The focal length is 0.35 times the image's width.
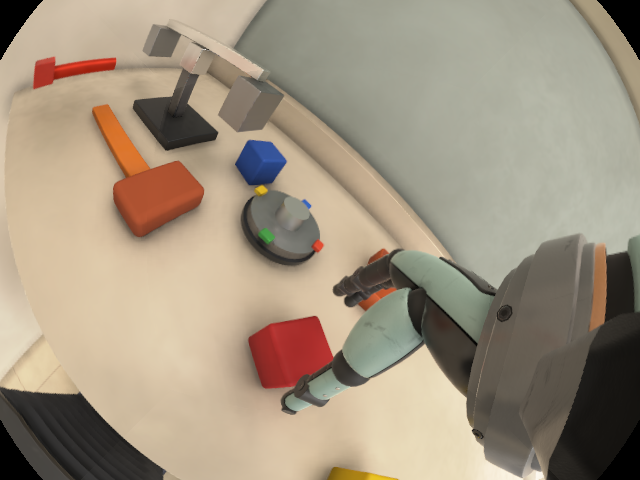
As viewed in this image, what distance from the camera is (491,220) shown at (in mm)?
456

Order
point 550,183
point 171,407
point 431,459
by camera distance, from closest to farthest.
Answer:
1. point 171,407
2. point 431,459
3. point 550,183

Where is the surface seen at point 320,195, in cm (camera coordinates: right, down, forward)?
(0.1, -8.5, 41.5)

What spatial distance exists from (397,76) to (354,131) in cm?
17.9

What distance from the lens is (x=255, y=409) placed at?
14.0cm

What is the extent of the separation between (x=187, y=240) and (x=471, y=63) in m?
0.64

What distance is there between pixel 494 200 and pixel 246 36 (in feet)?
2.75

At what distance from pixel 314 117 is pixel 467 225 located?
481 millimetres

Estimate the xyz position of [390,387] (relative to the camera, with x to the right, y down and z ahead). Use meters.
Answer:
(0.094, 0.196, 0.238)

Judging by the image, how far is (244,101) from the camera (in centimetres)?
19.2

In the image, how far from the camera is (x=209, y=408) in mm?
119

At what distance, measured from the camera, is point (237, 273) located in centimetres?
21.2

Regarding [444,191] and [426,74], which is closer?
[426,74]

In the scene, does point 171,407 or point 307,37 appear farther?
point 307,37

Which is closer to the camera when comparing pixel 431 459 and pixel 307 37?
pixel 431 459

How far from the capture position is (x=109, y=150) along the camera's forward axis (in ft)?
0.56

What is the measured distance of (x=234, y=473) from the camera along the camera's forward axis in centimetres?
9.1

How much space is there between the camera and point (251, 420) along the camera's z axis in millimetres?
132

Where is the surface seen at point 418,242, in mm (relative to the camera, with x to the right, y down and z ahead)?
(238, 6, 498)

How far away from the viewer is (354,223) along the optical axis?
1.425 ft

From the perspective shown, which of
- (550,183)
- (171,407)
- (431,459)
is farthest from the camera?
(550,183)

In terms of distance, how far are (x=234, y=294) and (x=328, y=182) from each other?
0.34 meters

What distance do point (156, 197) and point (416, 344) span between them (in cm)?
22.1
